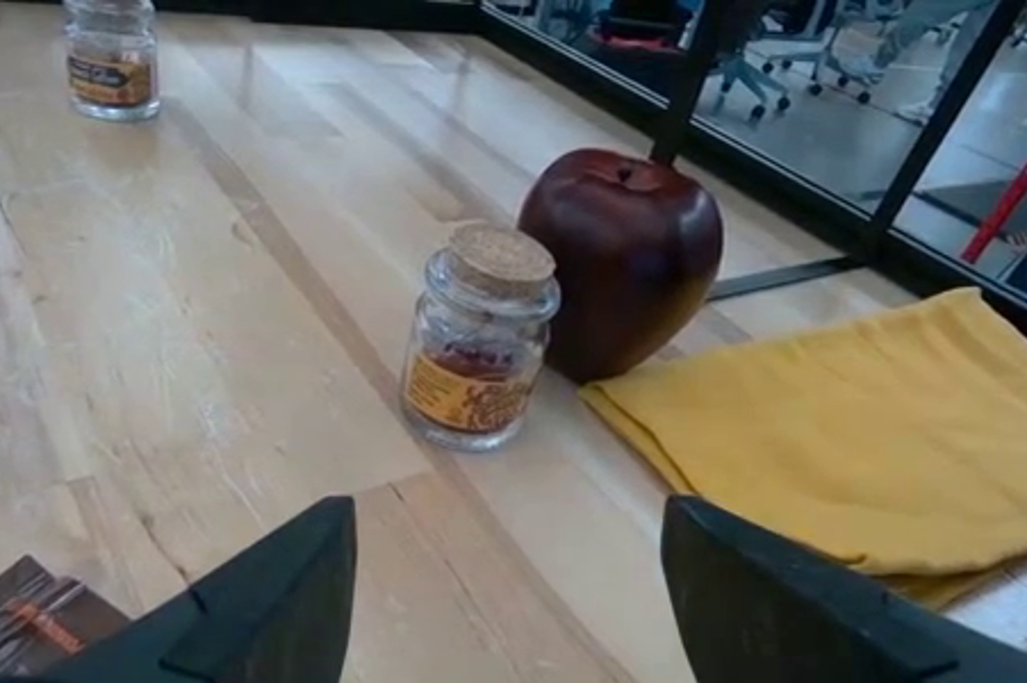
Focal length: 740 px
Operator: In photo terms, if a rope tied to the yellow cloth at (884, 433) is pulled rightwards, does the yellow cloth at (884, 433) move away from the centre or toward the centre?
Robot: Away from the centre.
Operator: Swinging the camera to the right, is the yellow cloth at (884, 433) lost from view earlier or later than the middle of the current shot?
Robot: Later.
